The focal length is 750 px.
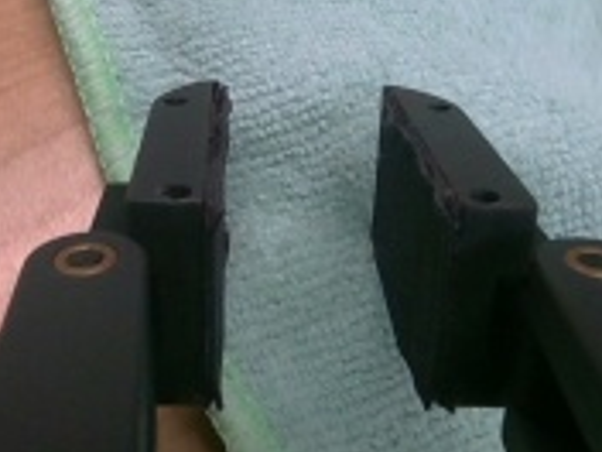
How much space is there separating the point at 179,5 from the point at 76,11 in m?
0.015

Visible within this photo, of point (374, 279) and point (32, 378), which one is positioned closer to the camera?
point (32, 378)

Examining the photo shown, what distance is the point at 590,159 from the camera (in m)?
0.117

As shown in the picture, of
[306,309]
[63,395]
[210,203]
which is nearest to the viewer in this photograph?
[63,395]

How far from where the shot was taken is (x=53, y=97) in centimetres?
11.1

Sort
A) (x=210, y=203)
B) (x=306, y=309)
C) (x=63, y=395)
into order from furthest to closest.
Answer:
(x=306, y=309) → (x=210, y=203) → (x=63, y=395)

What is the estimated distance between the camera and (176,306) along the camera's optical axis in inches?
3.05

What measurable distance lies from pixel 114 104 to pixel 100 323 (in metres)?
0.049

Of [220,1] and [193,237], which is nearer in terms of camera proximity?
[193,237]

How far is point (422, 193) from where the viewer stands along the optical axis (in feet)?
0.275

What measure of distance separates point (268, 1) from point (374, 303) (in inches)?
1.91

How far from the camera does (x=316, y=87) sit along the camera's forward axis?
0.350ft

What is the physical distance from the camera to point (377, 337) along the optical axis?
0.099 m

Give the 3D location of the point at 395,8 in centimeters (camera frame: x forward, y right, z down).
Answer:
(12.0, 1.5, -3.5)

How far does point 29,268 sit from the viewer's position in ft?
0.228

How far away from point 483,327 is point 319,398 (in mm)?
26

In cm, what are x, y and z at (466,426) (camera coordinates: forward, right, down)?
(9.8, 2.1, 2.5)

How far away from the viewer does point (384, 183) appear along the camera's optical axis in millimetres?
97

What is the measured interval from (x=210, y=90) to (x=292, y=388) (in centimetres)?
3.9

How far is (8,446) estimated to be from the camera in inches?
2.10

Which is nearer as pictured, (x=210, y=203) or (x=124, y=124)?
(x=210, y=203)

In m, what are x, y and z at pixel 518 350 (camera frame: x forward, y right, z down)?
(0.078, 0.022, 0.012)

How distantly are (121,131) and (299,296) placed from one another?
35mm
